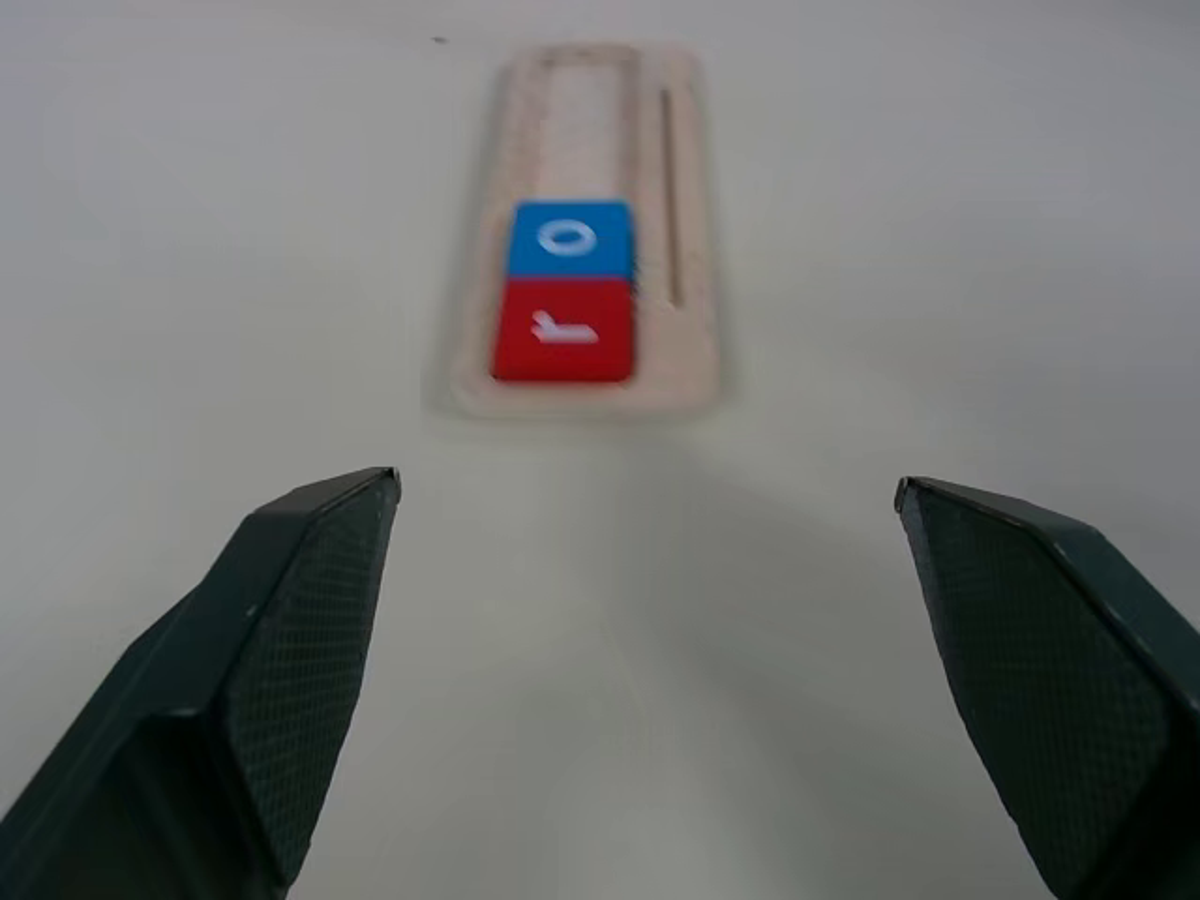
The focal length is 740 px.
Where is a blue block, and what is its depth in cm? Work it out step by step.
Location: (565, 239)
Edges: (510, 240), (632, 240)
Span in pixels = 632 - 510 = 122 px
Physical span ≈ 3.2 cm
Distance from the camera = focal length · physical span / span in pixels = 740 · 3.2 / 122 = 19.4 cm
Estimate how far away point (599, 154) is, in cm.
22.5
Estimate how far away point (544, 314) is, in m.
0.178
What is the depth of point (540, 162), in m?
0.224
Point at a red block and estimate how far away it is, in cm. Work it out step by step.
Location: (565, 329)
Edges: (497, 330), (632, 330)
Span in pixels = 632 - 497 = 135 px
Physical span ≈ 3.2 cm
Distance from the camera = focal length · physical span / span in pixels = 740 · 3.2 / 135 = 17.5 cm
